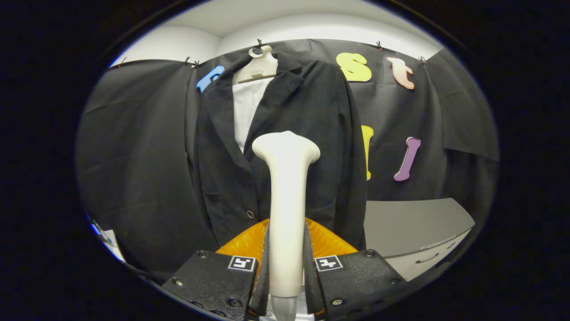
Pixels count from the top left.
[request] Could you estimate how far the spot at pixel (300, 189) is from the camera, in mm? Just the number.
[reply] 130
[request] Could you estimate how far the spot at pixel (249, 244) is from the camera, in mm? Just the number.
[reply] 83
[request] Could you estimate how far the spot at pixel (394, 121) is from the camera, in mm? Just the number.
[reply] 570
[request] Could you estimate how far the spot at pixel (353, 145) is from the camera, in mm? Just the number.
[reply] 278
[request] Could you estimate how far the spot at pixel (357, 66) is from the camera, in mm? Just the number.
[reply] 550
